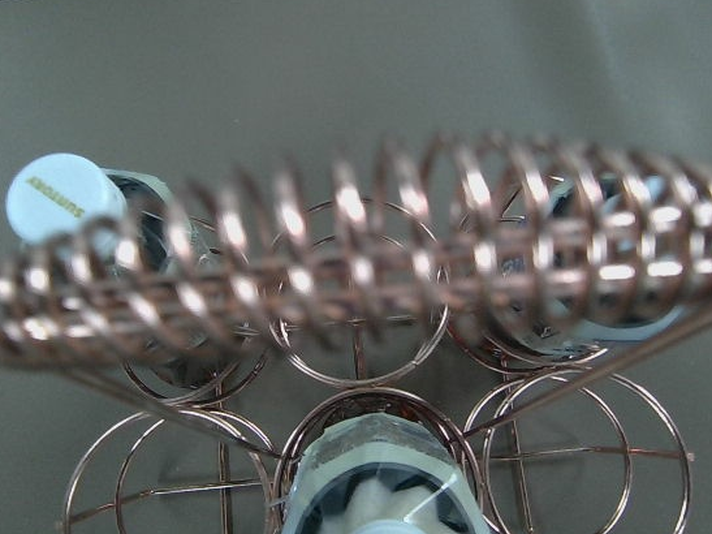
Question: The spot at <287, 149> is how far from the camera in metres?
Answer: 0.411m

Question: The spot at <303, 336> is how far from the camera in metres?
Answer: 0.381m

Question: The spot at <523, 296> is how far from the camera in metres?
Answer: 0.197m

